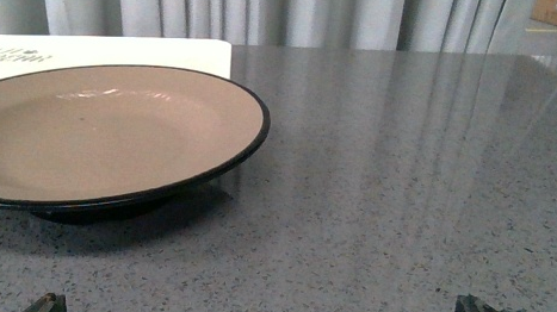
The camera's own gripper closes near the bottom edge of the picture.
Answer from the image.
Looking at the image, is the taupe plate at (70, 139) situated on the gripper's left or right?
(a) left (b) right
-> a
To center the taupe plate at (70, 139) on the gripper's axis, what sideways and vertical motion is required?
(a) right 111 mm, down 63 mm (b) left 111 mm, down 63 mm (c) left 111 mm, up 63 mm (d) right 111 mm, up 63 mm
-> b
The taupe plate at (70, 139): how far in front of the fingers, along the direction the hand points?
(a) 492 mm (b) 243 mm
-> b
